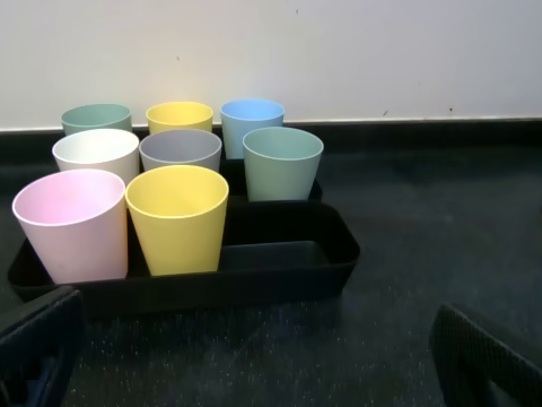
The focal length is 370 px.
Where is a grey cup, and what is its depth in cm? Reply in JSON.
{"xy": [181, 152], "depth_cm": 38.4}
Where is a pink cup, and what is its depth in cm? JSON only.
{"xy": [71, 226], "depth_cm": 23.8}
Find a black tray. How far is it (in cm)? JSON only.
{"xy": [325, 266], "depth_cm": 27.9}
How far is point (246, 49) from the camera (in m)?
0.457
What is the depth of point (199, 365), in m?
0.252
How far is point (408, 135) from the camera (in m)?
0.546
